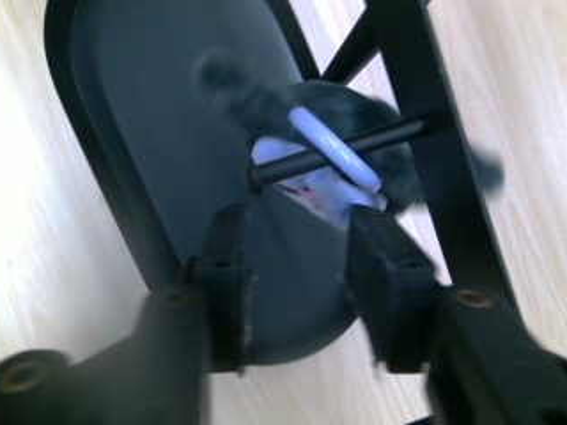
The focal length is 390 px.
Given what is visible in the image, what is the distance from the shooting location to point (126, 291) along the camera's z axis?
0.273 metres

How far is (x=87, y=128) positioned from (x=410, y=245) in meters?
0.247

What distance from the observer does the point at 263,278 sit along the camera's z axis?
10.87 inches

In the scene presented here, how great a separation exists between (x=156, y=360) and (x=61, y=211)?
0.252 meters

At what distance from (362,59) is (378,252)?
7.4 cm

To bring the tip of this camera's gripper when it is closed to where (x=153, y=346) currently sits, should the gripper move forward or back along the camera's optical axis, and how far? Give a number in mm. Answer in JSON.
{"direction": "back", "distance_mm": 55}

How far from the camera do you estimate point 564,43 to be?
0.903 feet

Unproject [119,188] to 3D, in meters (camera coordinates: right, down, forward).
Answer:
(-0.115, -0.017, 0.264)

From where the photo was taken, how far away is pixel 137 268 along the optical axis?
0.888ft

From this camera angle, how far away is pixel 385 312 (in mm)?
77

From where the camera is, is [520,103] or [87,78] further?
[520,103]

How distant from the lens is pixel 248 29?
0.259 m

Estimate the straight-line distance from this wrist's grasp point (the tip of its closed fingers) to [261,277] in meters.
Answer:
0.169

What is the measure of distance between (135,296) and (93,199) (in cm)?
7.6

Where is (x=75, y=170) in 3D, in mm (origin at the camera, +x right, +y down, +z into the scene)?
(-145, -29, 261)

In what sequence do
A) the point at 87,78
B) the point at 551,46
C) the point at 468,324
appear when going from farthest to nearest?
the point at 551,46 → the point at 87,78 → the point at 468,324

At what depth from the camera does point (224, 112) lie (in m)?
0.263

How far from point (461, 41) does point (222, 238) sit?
0.260 meters

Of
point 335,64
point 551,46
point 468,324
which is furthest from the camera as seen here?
point 551,46

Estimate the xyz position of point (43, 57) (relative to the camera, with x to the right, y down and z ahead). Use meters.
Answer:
(-0.163, -0.105, 0.252)

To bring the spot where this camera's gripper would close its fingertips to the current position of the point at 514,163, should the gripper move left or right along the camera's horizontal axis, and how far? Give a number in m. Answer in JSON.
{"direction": "right", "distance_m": 0.162}

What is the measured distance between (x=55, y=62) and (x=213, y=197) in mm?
136

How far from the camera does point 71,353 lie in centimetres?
27.6

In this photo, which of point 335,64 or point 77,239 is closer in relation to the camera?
point 335,64

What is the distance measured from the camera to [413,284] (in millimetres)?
72

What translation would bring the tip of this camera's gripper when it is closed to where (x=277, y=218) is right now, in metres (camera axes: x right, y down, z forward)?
(-0.008, -0.002, 0.159)

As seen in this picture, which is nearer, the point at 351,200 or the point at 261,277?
the point at 351,200
